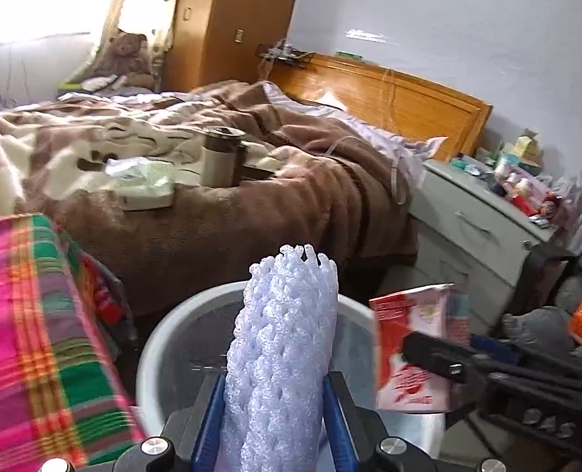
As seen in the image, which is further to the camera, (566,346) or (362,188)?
(362,188)

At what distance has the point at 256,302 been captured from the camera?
0.120m

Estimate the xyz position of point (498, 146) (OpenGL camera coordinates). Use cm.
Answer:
(77.4, 37.0, -109.0)

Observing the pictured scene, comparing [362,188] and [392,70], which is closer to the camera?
[362,188]

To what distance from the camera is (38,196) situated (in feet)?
1.605

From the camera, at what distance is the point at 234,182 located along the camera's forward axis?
0.698 meters

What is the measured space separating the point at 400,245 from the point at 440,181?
21.5 cm

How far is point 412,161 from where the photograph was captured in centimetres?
93.9

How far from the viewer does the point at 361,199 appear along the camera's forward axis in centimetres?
84.9

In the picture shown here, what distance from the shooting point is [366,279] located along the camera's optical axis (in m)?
1.087

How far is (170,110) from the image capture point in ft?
3.818

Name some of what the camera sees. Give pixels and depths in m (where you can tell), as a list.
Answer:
- table (3, 326): 0.198 m
- foam net (277, 392)
- dresser (480, 215): 0.761 m
- bin (169, 343): 0.240 m

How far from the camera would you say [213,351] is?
30.0 cm

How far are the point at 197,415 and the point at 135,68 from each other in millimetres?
2519

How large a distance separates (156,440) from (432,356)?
13.0 cm

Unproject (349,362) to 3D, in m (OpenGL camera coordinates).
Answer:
(0.061, -0.129, -0.332)

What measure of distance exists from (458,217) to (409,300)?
727 millimetres

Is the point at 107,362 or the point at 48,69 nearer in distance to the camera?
the point at 107,362
